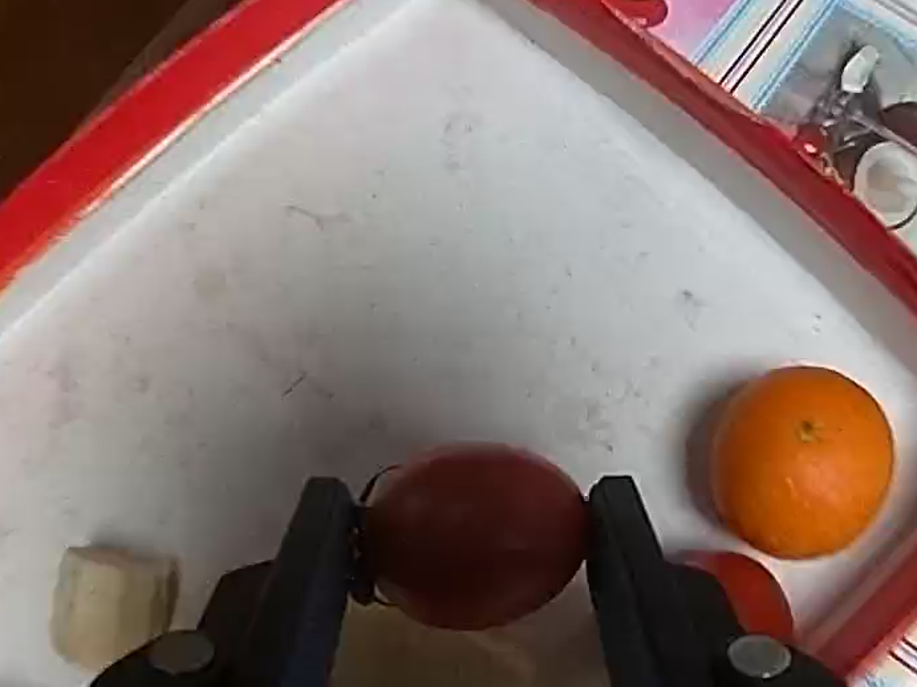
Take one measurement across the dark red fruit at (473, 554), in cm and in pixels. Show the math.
Physical span ≈ 2.7 cm
Edges: (473, 444), (473, 630)
Span in pixels = 630 − 444 = 186 px
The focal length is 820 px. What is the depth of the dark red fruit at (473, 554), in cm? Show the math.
Depth = focal length × physical span ÷ span in pixels = 820 × 2.7 ÷ 186 = 11.9 cm
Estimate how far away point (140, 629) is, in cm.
15.1
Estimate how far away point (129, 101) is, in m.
0.195
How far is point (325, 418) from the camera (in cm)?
17.9
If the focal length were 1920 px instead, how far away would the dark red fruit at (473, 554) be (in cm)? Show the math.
Depth = focal length × physical span ÷ span in pixels = 1920 × 2.7 ÷ 186 = 27.9 cm
